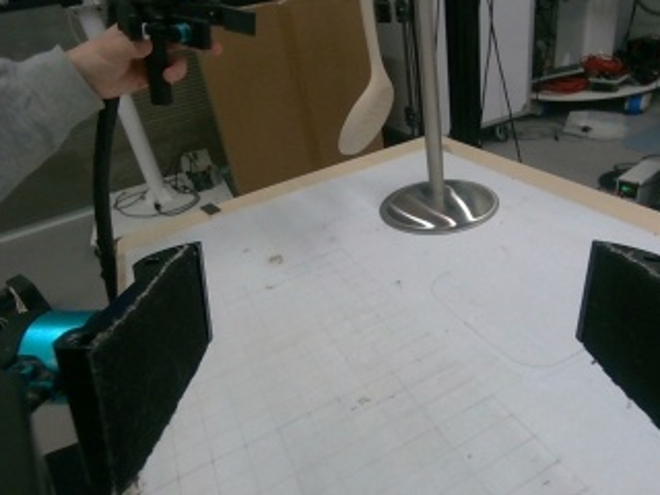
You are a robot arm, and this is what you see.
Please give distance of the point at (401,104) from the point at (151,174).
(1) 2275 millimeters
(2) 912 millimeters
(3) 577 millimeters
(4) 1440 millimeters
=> 4
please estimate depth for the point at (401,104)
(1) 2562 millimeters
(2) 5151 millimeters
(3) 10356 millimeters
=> 1
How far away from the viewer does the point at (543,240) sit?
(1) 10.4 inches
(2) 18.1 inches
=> 2
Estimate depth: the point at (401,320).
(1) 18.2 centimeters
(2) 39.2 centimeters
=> 2
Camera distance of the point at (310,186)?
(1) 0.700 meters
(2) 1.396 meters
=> 1
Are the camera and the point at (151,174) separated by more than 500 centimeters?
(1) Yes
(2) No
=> 2
